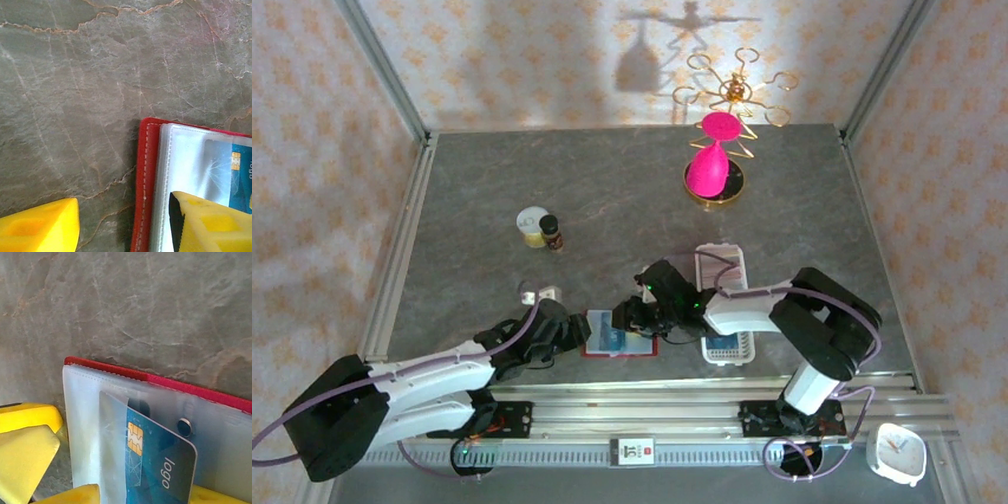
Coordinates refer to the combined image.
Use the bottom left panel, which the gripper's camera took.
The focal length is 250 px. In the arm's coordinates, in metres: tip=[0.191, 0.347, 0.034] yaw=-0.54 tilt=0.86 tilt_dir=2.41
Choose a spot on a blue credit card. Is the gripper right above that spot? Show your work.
Blue credit card: at (156, 500)
Going straight down, the gripper lands at: (142, 495)
Gap right in the picture ≈ 0.007 m
Gap up in the picture ≈ 0.002 m
Picture right, in the arm's axes = (cos(yaw), sin(yaw)) = (cos(-0.54), sin(-0.54)) = (0.858, -0.514)
Picture up, in the arm's axes = (-sin(yaw), cos(yaw)) = (0.514, 0.858)
Move = gap right × picture right + gap up × picture up = 0.007 × (0.858, -0.514) + 0.002 × (0.514, 0.858) = (0.007, -0.002) m
New position = tip + move = (0.191, 0.347) + (0.007, -0.002) = (0.198, 0.345) m
Distance to move = √(0.007² + (-0.002)²) = 0.007 m
Lined up (within 0.02 m)? 0.007 < 0.02, so yes
